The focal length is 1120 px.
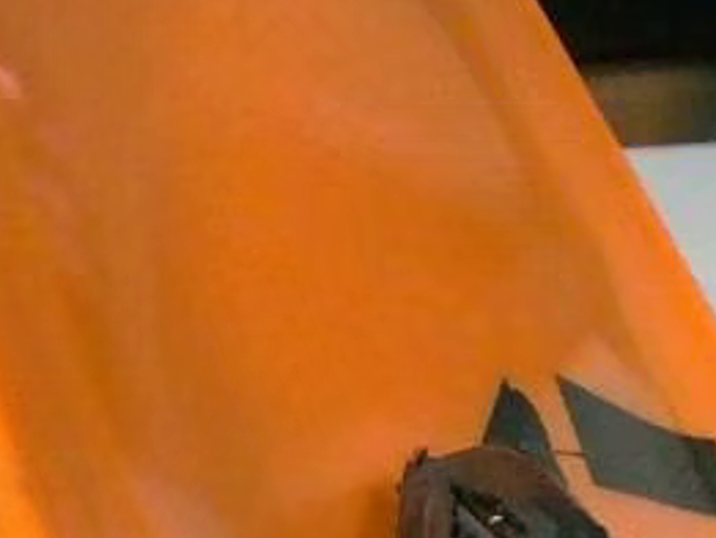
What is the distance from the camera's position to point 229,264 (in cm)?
10.6

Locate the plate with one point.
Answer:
(157, 245)

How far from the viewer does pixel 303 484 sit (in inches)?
3.82

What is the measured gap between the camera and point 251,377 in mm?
100

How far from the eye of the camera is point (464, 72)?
18.4 centimetres

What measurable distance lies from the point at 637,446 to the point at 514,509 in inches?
3.82

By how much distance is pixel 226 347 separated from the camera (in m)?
0.10

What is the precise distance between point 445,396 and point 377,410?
0.049ft

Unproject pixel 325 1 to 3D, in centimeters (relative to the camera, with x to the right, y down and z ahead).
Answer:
(-0.5, -3.4, 14.9)

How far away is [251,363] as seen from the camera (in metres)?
0.10

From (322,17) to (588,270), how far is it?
72 mm

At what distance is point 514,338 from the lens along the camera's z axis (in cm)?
15.1

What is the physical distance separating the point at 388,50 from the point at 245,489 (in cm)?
8.6

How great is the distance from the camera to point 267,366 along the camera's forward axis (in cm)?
10.3

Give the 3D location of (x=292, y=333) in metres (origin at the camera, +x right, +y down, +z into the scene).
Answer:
(-0.006, 0.006, 0.109)
